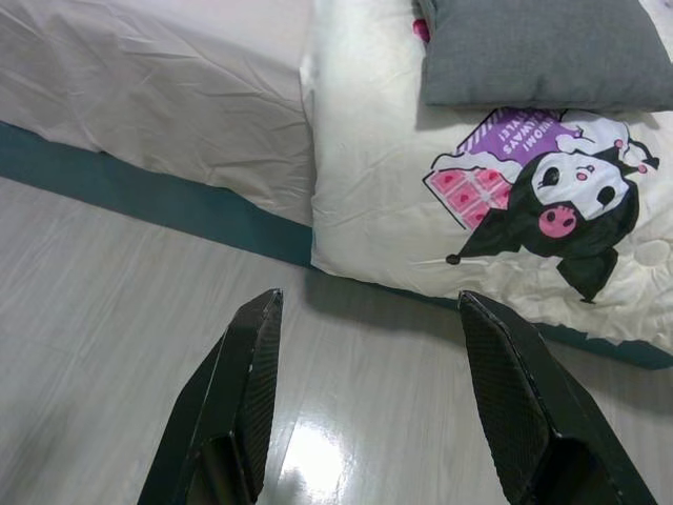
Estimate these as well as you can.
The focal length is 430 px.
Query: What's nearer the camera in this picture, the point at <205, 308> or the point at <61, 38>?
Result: The point at <61, 38>, by the look of it.
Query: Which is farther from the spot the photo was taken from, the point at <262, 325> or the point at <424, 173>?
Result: The point at <424, 173> lies farther out.
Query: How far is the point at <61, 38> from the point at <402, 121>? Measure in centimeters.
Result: I get 40.9 centimetres.
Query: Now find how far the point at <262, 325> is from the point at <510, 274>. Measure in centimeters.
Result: Best guess: 49.4 centimetres.
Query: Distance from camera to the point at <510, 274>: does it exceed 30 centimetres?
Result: Yes
